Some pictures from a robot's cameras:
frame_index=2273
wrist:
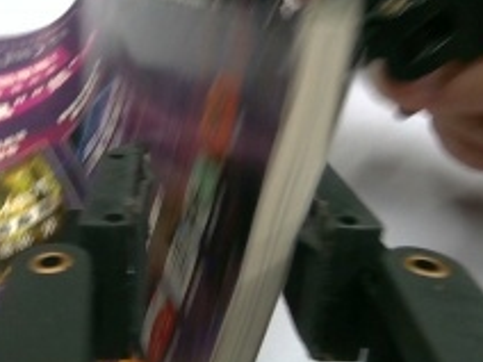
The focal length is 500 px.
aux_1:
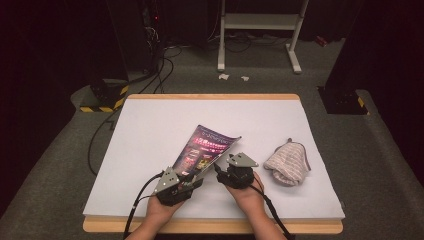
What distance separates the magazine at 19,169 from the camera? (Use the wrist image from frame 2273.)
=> 18.3 cm
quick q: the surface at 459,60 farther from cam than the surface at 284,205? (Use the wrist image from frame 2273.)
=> yes
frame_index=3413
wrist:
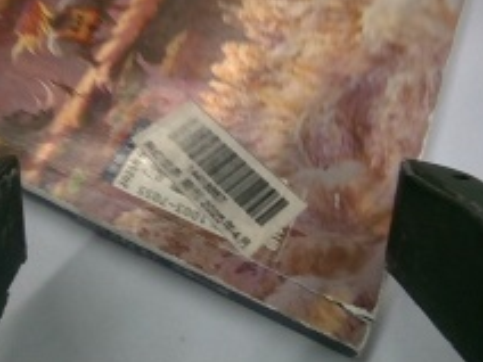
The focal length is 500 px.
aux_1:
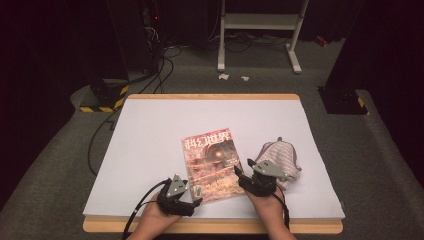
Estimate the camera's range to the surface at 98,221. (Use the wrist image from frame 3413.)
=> 10.7 cm
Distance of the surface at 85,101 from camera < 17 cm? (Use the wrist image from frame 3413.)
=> yes
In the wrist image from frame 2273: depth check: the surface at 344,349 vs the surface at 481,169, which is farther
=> the surface at 481,169
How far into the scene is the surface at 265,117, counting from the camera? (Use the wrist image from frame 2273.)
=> 7.6 cm
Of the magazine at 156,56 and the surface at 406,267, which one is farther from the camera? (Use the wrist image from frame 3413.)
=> the magazine at 156,56
